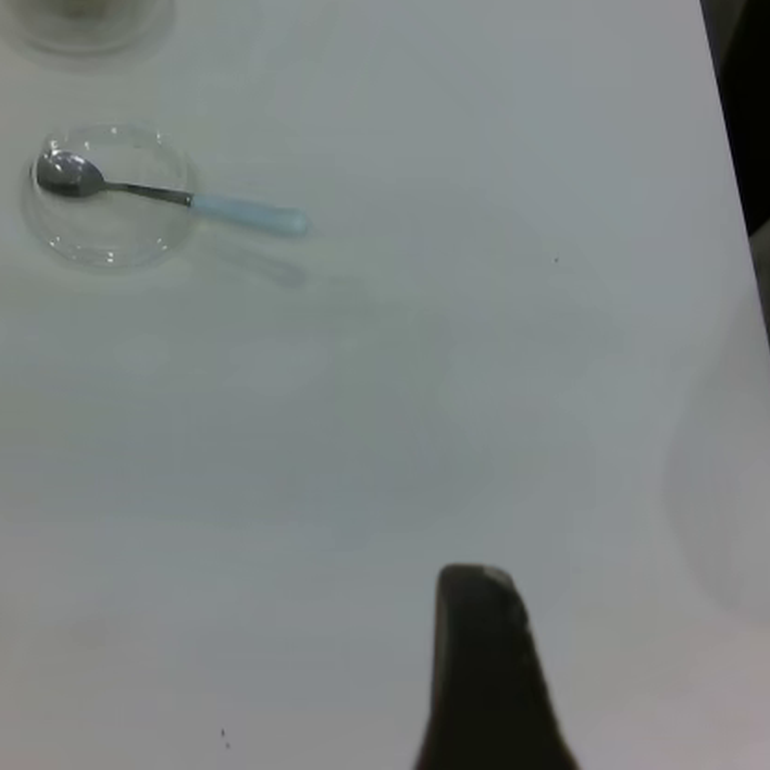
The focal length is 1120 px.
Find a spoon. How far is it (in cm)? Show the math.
Position in the image: (67, 176)
Edges: (36, 166), (302, 233)
Size in the image = sqrt((302 - 36)**2 + (233 - 166)**2) = 274 px
Real size ~ 13.5 cm
Distance from the camera = focal length * real size / size in the image = 1120 * 13.5 / 274 = 55.2 cm
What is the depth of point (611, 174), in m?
0.597
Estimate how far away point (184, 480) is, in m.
0.490
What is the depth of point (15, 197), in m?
0.557
